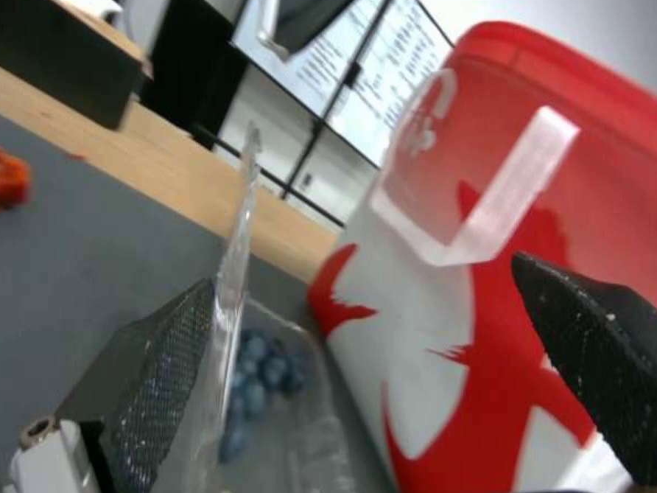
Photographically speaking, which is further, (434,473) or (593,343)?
(434,473)

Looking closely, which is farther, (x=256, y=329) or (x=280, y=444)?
(x=256, y=329)

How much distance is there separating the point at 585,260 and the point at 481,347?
80 mm

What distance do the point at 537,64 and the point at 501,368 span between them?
16.0 cm

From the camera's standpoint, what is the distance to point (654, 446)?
6.8 cm

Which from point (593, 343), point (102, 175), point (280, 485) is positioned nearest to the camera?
point (593, 343)

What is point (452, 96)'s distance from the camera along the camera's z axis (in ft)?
0.997

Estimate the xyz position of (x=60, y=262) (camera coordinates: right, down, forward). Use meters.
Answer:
(-0.179, 0.008, 0.238)

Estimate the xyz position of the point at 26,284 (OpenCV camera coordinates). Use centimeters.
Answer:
(-17.8, 1.7, 21.1)

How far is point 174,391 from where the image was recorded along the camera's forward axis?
8.9cm

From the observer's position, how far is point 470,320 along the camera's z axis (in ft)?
0.878

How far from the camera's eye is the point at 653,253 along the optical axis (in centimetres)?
20.2

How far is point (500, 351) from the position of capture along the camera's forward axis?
251mm

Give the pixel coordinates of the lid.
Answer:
[234,272]

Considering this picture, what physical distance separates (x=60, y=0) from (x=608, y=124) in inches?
20.32

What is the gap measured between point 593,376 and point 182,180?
446mm

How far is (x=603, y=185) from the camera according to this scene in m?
0.216

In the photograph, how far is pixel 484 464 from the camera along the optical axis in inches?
9.94
